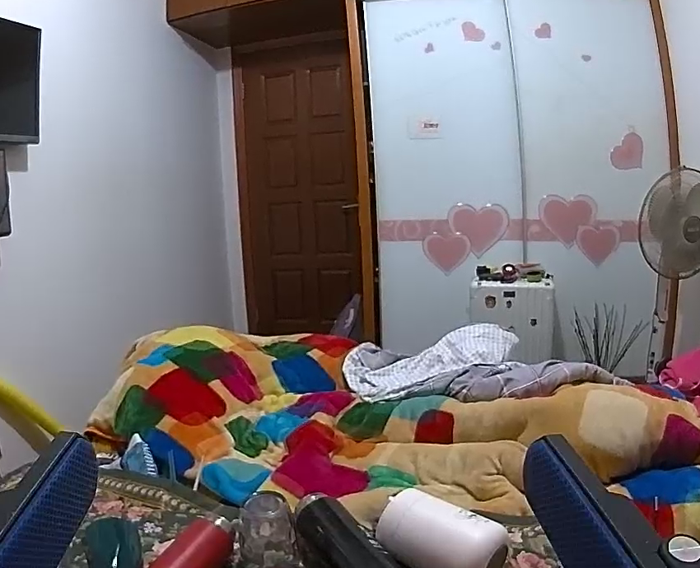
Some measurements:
Is there a black flask in this image?

yes

When you look at this picture and think about how far things are from the camera, which would you say is nearer, point (329, 100) or point (410, 470)?

The nearer one is point (410, 470).

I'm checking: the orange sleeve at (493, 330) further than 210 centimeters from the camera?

I'd need a view that shows the orange sleeve, and this one doesn't.

